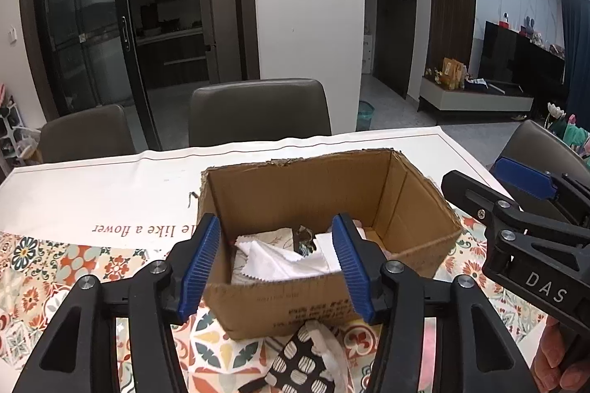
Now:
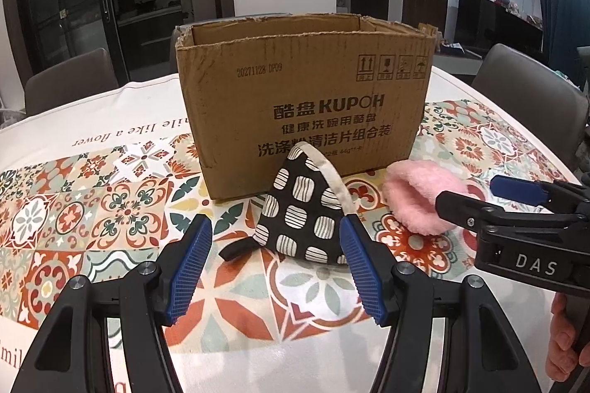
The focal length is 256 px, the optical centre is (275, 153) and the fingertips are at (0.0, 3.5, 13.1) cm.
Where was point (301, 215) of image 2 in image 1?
[302, 377]
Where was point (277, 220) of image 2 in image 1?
[284, 375]
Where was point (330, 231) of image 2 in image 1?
[323, 390]
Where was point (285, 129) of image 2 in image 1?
[297, 316]
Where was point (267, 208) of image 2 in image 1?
[277, 365]
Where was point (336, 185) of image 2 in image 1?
[332, 369]
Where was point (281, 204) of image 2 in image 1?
[288, 367]
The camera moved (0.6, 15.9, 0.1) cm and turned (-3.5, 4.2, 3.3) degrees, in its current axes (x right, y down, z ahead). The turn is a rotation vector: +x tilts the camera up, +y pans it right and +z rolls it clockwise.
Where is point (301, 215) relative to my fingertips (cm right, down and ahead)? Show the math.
Same point in image 1: (302, 377)
Lens distortion: too large to triangulate
Estimated depth ≈ 19.1 cm
Right of the camera = (x − centre x) × depth / focal length = (301 − 275) × 19.1 / 256 = 1.9 cm
Down from the camera = (y − centre y) × depth / focal length = (215 − 153) × 19.1 / 256 = 4.6 cm
Offset = (right, down, depth) − fingertips = (1.9, 4.6, 19.1) − (0.0, 3.5, 13.1) = (1.9, 1.1, 6.0) cm
Between the fingers? no
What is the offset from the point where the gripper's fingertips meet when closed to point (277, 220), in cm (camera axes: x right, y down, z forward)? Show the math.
Same point in image 1: (284, 375)
Lens distortion: too large to triangulate
Estimated depth ≈ 19.7 cm
Right of the camera ≈ 0.1 cm
Down from the camera ≈ 5.3 cm
Offset = (right, down, depth) − fingertips = (0.1, 5.3, 19.7) − (0.0, 3.5, 13.1) = (0.1, 1.8, 6.6) cm
Between the fingers? no
